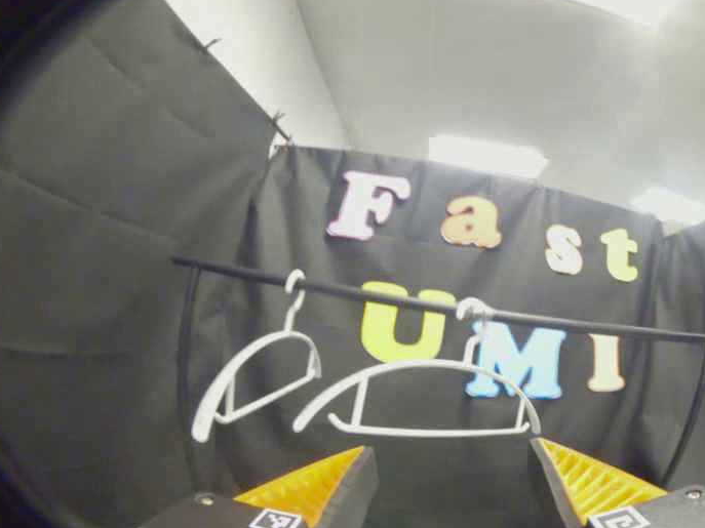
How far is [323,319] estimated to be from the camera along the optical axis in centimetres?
115.5

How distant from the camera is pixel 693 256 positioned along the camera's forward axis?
2.667ft

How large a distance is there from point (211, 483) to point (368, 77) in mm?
2843

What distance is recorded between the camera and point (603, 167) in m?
2.30

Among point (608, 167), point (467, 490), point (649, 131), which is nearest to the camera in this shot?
point (467, 490)

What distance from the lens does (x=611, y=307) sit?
3.370 ft

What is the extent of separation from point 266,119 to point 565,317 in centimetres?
163.8

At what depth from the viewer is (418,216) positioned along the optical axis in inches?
50.52

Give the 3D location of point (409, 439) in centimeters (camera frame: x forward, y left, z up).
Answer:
(94.0, -15.4, -66.4)

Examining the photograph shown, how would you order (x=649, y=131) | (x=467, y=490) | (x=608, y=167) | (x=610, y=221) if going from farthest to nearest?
(x=608, y=167), (x=649, y=131), (x=610, y=221), (x=467, y=490)

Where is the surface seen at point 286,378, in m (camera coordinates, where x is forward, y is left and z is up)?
(1.057, 0.247, -0.436)

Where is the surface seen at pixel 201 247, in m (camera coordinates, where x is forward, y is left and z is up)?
(1.082, 0.547, 0.071)

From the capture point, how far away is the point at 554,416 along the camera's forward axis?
90.5 centimetres

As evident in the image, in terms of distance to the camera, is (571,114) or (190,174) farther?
(571,114)

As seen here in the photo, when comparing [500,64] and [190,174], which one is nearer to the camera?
[190,174]

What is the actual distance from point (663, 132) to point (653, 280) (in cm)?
170.0

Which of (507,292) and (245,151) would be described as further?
(245,151)

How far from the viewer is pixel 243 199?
4.226 ft

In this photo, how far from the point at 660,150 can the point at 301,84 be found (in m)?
2.90

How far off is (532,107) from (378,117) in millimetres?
1339

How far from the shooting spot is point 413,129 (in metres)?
2.79

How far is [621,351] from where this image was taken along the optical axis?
95.2 centimetres

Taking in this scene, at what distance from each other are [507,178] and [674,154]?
2101mm
